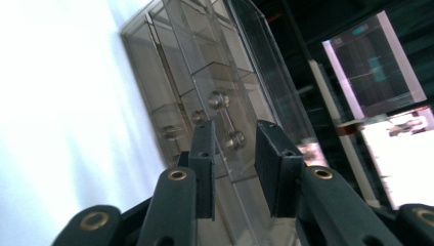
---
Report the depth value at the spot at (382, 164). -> 1.36 m
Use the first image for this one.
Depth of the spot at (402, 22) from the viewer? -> 1.95 m
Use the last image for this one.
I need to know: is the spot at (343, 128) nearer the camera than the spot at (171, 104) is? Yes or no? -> no
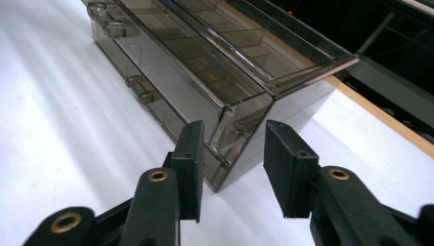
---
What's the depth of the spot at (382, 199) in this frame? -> 0.23 m
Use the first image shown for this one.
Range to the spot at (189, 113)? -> 0.17 m
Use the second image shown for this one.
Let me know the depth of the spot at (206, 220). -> 0.16 m
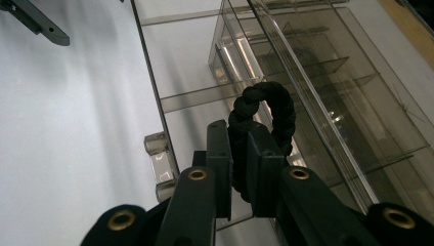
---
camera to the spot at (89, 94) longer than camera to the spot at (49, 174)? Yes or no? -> yes
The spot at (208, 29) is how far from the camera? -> 0.26 m
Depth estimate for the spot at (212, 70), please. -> 0.23 m
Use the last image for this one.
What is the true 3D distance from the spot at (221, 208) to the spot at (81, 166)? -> 0.15 m
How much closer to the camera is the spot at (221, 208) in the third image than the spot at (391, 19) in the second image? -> 1.17 m
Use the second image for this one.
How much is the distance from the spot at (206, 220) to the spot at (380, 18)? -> 1.66 m
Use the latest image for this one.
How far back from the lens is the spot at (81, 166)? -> 0.18 m
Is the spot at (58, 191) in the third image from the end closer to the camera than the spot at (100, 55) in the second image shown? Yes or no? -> yes
